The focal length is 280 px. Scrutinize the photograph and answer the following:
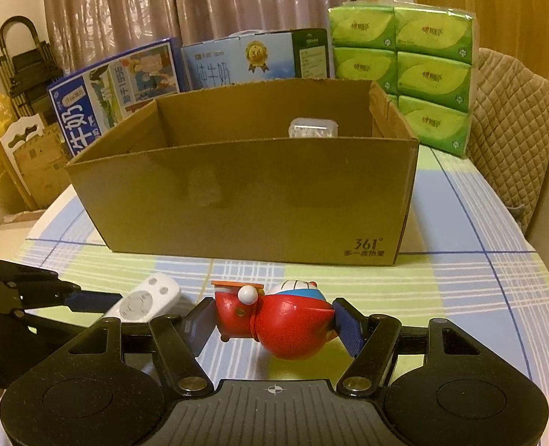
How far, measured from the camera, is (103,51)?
120.4 cm

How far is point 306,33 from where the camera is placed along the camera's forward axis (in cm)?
37.4

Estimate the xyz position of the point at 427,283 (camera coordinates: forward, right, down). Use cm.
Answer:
(22.7, 14.2, 5.5)

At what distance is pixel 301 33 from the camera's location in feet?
1.198

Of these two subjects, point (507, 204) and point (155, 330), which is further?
point (507, 204)

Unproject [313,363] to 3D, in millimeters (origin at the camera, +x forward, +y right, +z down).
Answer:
(188, 29, 104)

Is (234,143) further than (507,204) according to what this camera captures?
No

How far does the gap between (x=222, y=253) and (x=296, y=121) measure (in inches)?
7.22

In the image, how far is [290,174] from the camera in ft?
0.658

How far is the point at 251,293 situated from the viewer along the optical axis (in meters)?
0.121

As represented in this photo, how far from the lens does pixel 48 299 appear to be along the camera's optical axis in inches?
6.11

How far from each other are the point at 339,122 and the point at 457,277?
0.254 metres

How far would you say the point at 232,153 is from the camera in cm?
19.6

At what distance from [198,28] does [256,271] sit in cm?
137.0

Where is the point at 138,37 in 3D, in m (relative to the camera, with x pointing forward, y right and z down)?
(1.168, -0.747, -1.036)

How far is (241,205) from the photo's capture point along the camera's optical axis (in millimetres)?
228

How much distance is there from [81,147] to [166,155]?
429mm

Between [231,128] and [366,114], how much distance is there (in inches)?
7.76

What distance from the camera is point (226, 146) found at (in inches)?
7.59

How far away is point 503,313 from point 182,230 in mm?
318

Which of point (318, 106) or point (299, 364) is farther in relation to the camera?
point (318, 106)

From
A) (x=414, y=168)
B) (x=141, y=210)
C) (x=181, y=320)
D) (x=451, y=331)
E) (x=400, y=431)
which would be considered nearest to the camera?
(x=400, y=431)

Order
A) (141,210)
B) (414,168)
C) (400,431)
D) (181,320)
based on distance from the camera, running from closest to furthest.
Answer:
1. (400,431)
2. (181,320)
3. (414,168)
4. (141,210)
